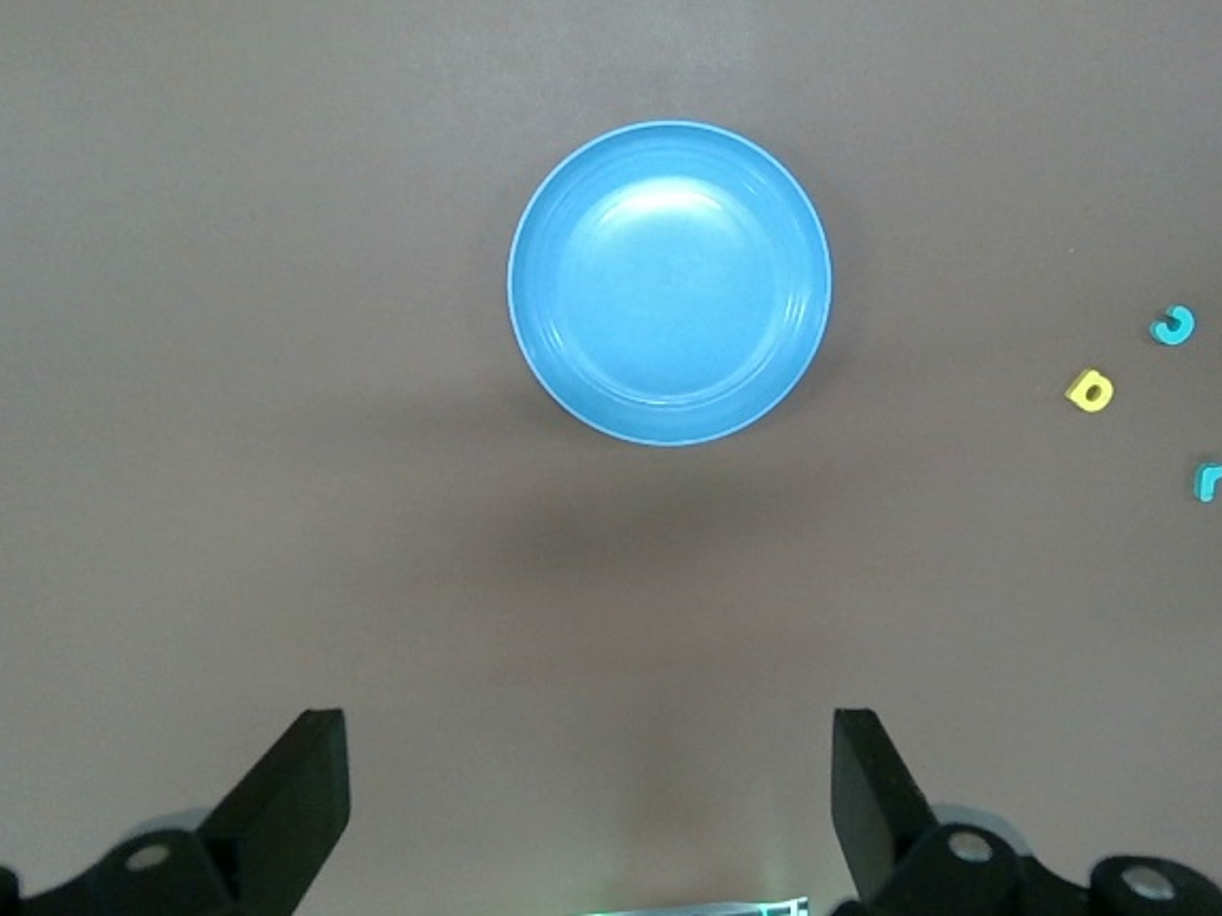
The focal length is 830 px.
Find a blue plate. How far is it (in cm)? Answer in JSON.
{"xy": [668, 256], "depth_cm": 51.7}
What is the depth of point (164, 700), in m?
0.587
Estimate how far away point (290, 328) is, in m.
0.524
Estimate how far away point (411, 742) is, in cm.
60.2
